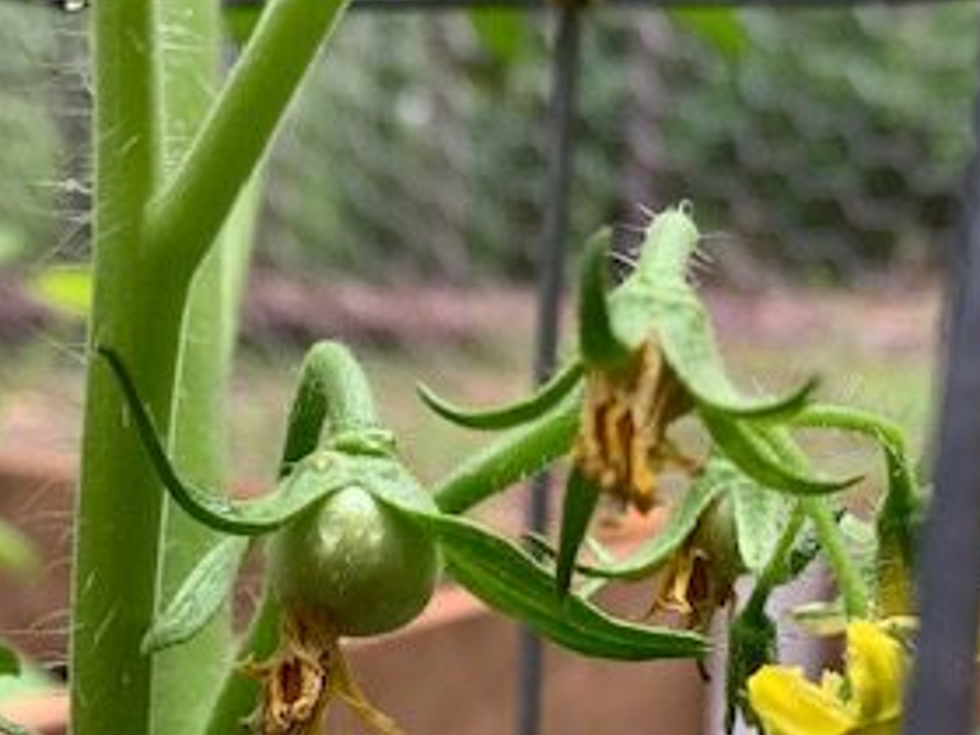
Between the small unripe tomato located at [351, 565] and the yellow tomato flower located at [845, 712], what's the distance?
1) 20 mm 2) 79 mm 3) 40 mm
3
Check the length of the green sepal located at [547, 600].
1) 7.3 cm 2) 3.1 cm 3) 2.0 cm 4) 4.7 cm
3
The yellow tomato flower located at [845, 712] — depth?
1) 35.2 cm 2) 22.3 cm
2
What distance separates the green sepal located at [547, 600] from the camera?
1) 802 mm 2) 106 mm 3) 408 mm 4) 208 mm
4
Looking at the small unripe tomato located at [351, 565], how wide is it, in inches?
0.4 in
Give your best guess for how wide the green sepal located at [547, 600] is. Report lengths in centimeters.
0.3 cm
